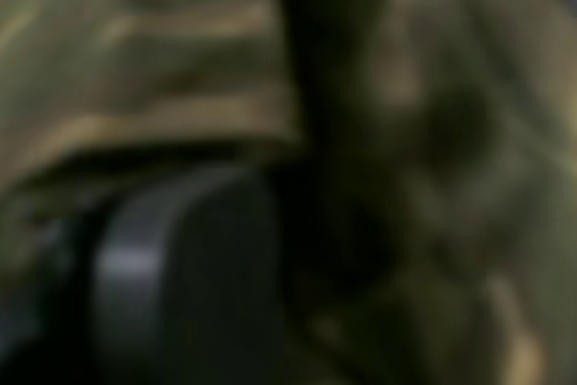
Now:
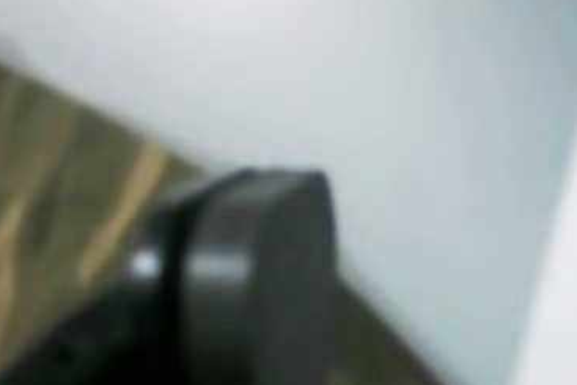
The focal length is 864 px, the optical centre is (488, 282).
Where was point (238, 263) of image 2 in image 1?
moved
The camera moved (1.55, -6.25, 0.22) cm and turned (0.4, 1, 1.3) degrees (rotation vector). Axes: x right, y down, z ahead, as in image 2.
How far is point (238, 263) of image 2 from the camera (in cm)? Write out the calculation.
In image 1: it moved, so can't triangulate
Depth: about 8.3 cm
